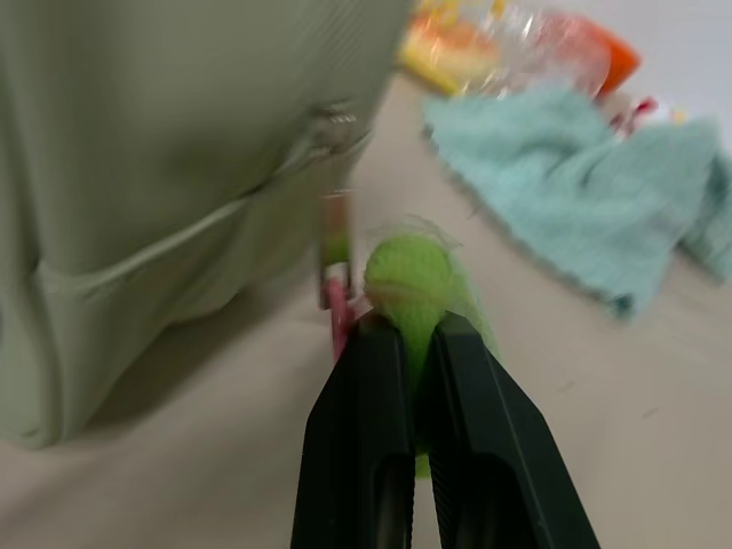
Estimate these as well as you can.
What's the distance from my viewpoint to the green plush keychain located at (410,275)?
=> about 0.082 metres
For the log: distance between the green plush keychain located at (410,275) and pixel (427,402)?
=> about 0.022 metres
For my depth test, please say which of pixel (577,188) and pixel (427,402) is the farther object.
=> pixel (577,188)
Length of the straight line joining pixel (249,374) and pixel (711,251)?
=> about 0.318 metres
